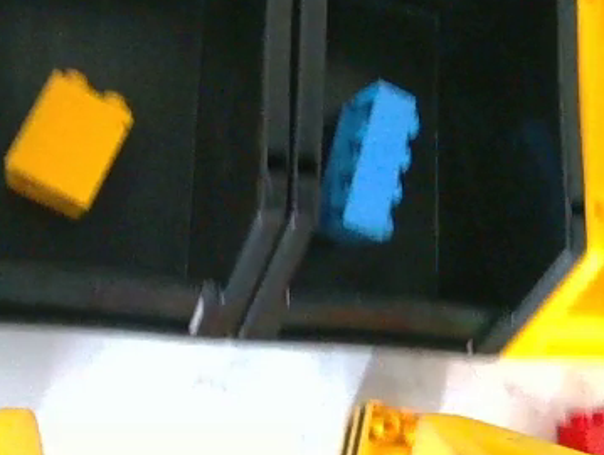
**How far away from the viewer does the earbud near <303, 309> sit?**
This image doesn't seem to have an earbud in it.

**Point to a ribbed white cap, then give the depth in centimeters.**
This photo doesn't show any ribbed white cap.

